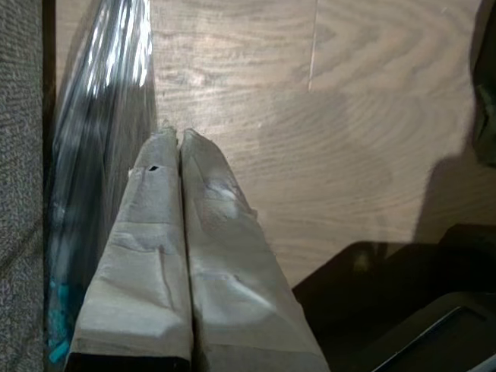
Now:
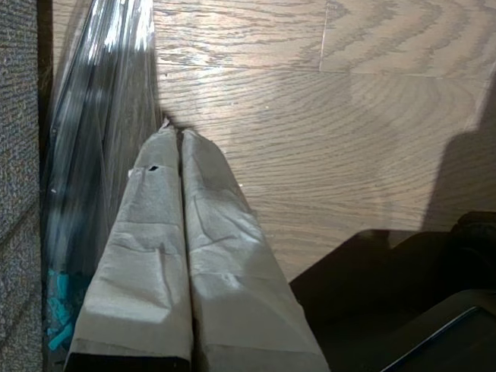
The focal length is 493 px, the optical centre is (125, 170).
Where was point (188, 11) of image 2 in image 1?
[184, 34]
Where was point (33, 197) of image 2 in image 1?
[37, 207]
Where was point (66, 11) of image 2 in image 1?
[69, 34]
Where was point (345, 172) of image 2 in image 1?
[336, 187]
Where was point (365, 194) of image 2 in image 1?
[356, 208]
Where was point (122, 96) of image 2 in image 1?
[122, 113]
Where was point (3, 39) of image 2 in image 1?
[12, 55]
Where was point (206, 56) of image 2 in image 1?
[201, 77]
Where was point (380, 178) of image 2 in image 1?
[369, 193]
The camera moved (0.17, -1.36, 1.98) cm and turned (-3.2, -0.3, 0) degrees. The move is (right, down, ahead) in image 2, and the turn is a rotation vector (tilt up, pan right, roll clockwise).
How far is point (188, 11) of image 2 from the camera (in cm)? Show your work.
Match in image 1: (184, 34)
Lens distortion: small
With the camera's turn undone = (184, 34) rotated by (3.2, 0.3, 0) degrees = (188, 4)
Shift in y = 4 − 11 = -7 px, too small to triangulate
Depth by eye ≈ 47.9 cm
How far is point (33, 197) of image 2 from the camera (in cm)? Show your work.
Match in image 1: (37, 207)
Lens distortion: small
With the camera's turn undone = (37, 207) rotated by (3.2, 0.3, 0) degrees = (40, 179)
Shift in y = 179 − 197 = -18 px
Pixels from centre = 179 − 170 = 9 px
Depth = (focal length × move down − pixels from centre × move ahead) / shift = (493 × (-1.36) − 9 × 1.98) / (-18) = (-670.48 − 17.82) / (-18) = -688.3 / (-18) = 38.2 cm
